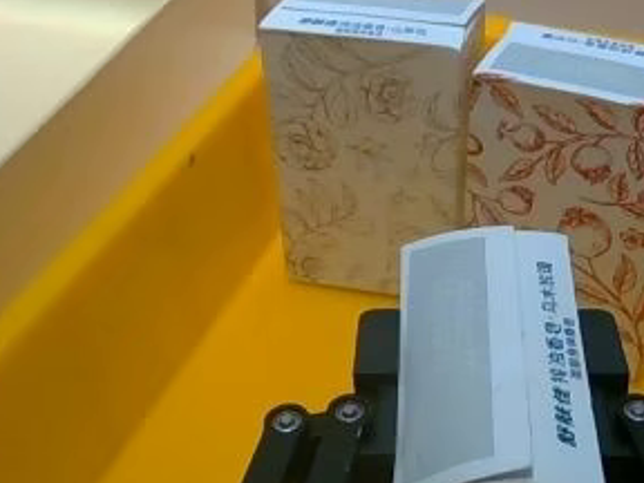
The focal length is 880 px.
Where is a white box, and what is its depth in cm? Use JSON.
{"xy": [499, 446], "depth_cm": 14.1}
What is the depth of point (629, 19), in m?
0.40
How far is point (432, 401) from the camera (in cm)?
14.9
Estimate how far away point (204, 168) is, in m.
0.27
